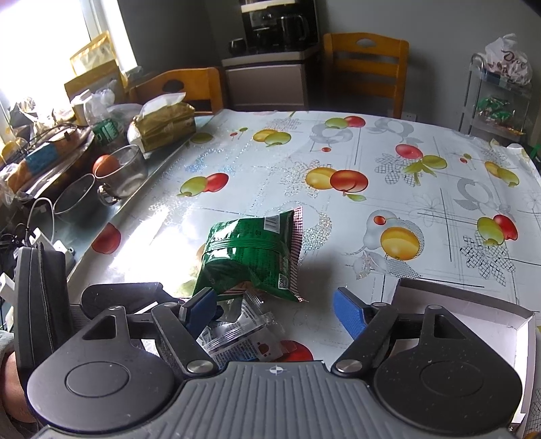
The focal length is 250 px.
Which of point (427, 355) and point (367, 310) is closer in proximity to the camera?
point (427, 355)

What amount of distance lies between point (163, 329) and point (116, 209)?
0.473 m

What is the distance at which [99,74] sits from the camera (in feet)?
1.872

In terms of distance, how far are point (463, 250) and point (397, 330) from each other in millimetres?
280

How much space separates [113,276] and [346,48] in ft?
4.341

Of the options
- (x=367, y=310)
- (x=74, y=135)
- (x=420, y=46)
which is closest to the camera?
(x=367, y=310)

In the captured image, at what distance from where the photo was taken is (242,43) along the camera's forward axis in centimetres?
98.9

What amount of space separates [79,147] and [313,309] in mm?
716

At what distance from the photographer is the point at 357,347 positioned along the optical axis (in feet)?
0.213

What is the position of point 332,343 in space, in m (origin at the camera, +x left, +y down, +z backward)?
(-0.057, 0.113, -0.233)

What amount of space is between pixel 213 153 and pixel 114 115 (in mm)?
382

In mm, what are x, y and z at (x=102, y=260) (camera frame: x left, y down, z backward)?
(284, 48, -339)

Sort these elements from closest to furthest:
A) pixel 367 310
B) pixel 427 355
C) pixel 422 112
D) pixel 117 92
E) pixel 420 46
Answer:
1. pixel 427 355
2. pixel 367 310
3. pixel 117 92
4. pixel 420 46
5. pixel 422 112

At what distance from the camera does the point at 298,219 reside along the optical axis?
11.16 inches

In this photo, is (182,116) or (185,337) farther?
(182,116)

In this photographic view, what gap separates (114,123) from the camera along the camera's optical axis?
1.828 ft

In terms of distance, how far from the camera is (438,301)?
0.221 meters

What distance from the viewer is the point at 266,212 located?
368 mm

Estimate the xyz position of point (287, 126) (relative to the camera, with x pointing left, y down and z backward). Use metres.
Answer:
(-0.025, -0.236, -0.534)

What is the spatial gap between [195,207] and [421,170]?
1.290ft

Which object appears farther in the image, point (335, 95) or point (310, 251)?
point (335, 95)

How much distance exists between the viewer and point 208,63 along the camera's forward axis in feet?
3.977

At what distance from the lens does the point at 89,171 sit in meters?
0.528
